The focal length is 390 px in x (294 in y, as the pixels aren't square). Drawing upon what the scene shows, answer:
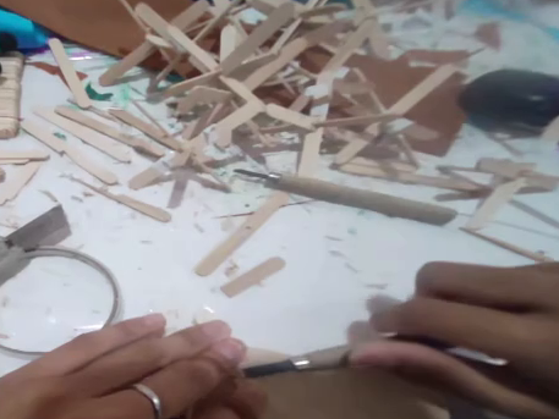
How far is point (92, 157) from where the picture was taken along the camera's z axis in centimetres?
25.1

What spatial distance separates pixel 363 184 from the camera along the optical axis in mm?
296

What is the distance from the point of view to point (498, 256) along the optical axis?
27.8 cm

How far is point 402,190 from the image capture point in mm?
298

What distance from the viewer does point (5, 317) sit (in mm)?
163

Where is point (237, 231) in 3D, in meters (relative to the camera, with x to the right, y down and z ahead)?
(-0.024, 0.017, 0.242)

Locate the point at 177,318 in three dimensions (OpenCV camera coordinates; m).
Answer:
(-0.050, 0.075, 0.194)

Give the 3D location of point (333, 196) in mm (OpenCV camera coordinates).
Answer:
(28, -8, 270)

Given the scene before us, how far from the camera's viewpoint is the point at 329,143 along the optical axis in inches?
12.46

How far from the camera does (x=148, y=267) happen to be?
0.686ft

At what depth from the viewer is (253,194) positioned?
269 millimetres

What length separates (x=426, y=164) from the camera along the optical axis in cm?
32.3
